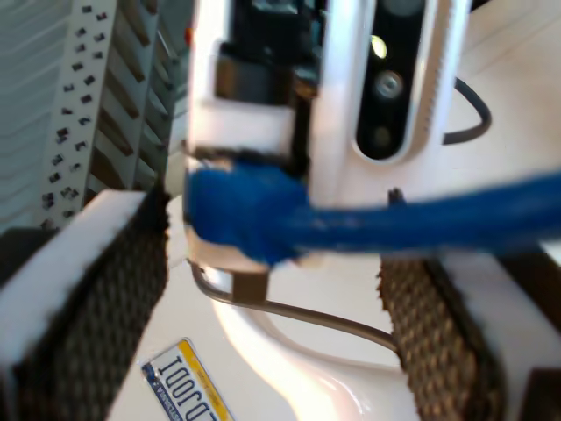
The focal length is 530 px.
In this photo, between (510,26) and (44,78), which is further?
(44,78)

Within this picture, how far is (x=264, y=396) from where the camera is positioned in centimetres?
126.2

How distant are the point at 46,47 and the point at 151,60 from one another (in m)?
0.670

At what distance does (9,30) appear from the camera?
3.327 meters

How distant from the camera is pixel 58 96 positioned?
3250 mm

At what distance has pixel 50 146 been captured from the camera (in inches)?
128.83

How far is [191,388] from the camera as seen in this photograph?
51.03 inches

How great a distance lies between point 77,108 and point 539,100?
2.648 meters

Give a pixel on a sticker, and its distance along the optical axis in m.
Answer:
(188, 381), 1.302 m

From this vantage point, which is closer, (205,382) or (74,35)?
(205,382)

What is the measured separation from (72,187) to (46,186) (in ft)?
0.552

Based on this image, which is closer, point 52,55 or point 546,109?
point 546,109

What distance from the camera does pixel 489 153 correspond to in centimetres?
150.3

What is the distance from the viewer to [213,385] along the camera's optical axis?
1289mm

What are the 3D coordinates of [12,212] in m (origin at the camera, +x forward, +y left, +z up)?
(3.359, 1.712, -0.026)

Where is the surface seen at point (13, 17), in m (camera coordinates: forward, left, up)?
(3.318, 1.691, 1.185)

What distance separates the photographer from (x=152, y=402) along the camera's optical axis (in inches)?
51.55

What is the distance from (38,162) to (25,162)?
8.0 cm
